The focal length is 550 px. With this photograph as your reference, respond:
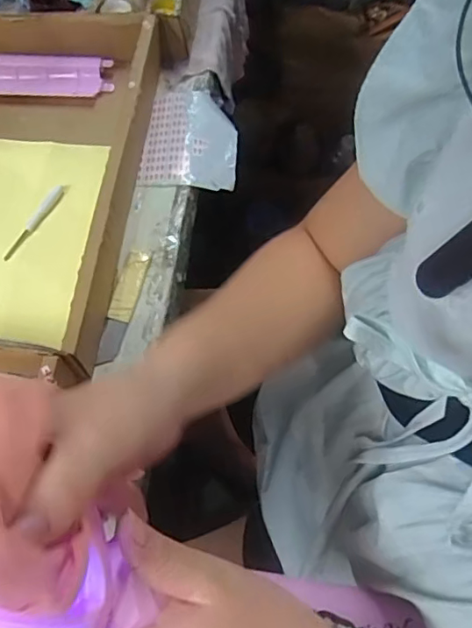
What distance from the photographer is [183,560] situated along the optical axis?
0.239m

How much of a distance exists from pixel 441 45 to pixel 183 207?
0.292m

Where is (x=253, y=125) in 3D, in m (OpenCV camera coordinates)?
(0.021, -0.338, 0.994)

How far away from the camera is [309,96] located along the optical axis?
0.978 meters

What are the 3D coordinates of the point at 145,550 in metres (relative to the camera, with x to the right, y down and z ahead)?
(-0.041, 0.101, 0.230)

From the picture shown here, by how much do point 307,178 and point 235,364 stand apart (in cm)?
79.1

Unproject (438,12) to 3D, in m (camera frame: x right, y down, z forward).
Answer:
(0.080, -0.123, 0.236)

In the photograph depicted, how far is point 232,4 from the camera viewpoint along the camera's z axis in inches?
23.90

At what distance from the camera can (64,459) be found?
0.217 m

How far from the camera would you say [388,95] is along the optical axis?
10.17 inches

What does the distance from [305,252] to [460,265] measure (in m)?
0.159

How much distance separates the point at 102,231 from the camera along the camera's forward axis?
1.355 feet

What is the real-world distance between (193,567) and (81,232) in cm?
31.5

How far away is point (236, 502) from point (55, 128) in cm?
66.6

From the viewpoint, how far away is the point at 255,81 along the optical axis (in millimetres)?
930

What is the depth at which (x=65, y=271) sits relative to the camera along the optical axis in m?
0.446

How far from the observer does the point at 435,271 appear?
0.249m
